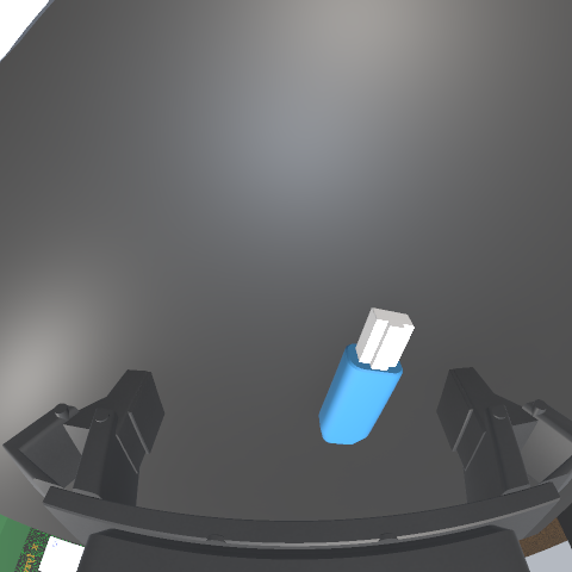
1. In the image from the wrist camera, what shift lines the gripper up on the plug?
Right by 0.019 meters, up by 0.014 meters
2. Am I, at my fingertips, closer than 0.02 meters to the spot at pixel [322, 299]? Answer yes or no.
No
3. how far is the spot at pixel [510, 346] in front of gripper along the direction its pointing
0.009 meters
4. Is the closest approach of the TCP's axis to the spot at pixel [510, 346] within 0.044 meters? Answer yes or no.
No
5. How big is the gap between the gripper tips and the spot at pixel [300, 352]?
0.015 meters
